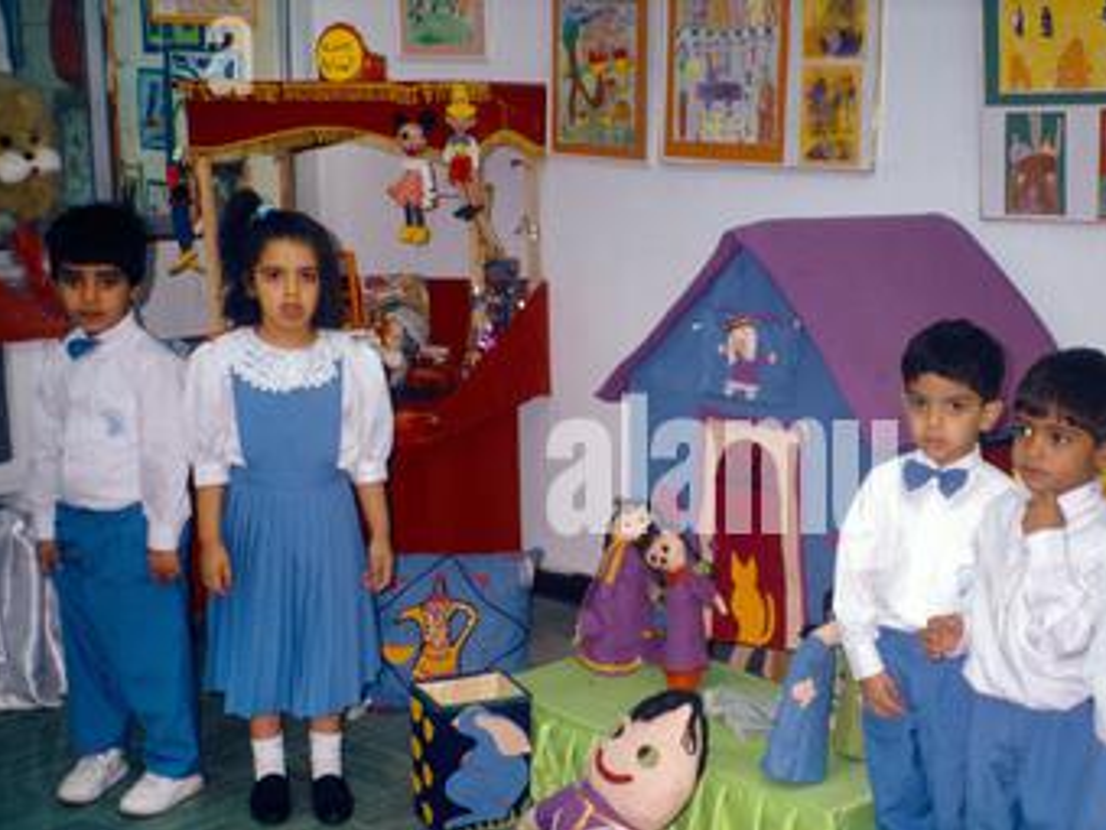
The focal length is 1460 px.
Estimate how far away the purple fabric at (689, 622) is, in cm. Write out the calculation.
Edge pixels: (691, 569), (680, 674)
True span ≈ 23.5 cm
Span in pixels = √((691 − 680)² + (674 − 569)²) = 106 px
Distance = focal length × true span / span in pixels = 1460 × 23.5 / 106 = 323.7 cm
